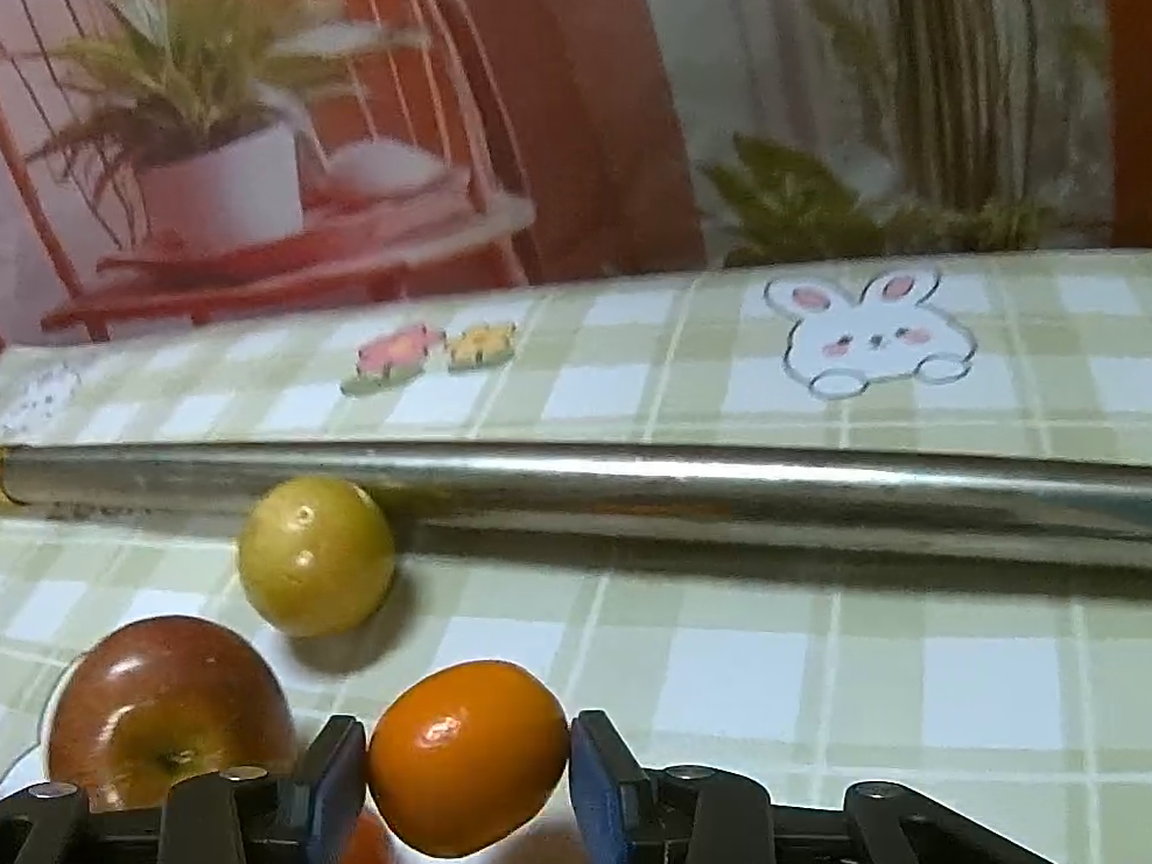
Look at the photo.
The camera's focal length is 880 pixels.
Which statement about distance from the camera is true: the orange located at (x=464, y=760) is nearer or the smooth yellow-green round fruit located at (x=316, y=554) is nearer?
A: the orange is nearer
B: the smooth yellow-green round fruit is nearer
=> A
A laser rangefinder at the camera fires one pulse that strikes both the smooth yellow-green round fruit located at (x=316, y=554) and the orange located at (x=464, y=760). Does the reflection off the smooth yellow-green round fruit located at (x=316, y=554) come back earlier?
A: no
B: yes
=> A
